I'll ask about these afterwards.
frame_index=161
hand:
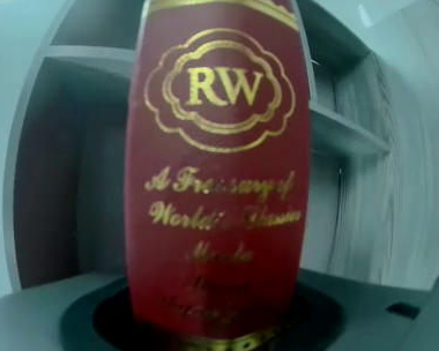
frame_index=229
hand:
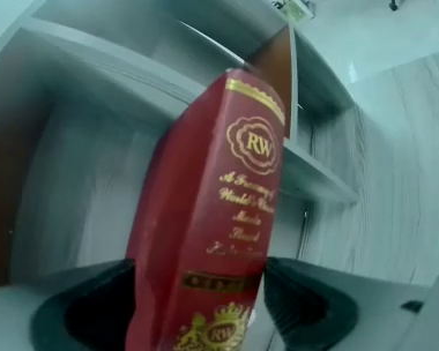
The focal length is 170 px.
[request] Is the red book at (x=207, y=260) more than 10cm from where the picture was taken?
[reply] no
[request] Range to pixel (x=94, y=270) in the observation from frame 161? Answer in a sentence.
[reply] The camera sees pixel (x=94, y=270) in the observation from frame 161 at a depth of 19.5cm.
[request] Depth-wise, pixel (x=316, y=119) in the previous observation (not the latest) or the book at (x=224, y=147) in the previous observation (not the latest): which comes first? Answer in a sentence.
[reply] From the camera's viewpoint, the closer of pixel (x=316, y=119) in the previous observation (not the latest) and the book at (x=224, y=147) in the previous observation (not the latest) is the book at (x=224, y=147) in the previous observation (not the latest).
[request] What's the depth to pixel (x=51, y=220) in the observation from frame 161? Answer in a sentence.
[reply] The z-distance from the camera to pixel (x=51, y=220) in the observation from frame 161 is 13.0cm.
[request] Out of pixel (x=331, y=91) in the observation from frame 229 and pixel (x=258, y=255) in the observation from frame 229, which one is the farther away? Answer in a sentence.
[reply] Of the pair pixel (x=331, y=91) in the observation from frame 229 and pixel (x=258, y=255) in the observation from frame 229, the one farther out is pixel (x=331, y=91) in the observation from frame 229.
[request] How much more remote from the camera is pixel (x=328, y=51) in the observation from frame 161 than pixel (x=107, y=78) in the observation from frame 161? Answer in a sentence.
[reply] From the camera, pixel (x=328, y=51) in the observation from frame 161 is more distant than pixel (x=107, y=78) in the observation from frame 161 by 20.5cm.
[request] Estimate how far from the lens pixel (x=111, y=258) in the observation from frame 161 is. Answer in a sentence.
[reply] Relative to the camera, pixel (x=111, y=258) in the observation from frame 161 sits at a depth of 20.7cm.
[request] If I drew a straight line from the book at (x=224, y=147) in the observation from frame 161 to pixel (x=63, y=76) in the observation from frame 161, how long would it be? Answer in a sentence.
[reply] The book at (x=224, y=147) in the observation from frame 161 and pixel (x=63, y=76) in the observation from frame 161 sit about 17.8cm from each other.
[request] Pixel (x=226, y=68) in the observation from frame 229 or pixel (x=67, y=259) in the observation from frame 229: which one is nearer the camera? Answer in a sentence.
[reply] Comparing pixel (x=226, y=68) in the observation from frame 229 and pixel (x=67, y=259) in the observation from frame 229, the smaller distance from the camera belongs to pixel (x=67, y=259) in the observation from frame 229.
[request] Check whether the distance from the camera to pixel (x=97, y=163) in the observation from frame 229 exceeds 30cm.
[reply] no
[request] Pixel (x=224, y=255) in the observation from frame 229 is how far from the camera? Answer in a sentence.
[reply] In camera coordinates, pixel (x=224, y=255) in the observation from frame 229 has a depth of 6.7cm.
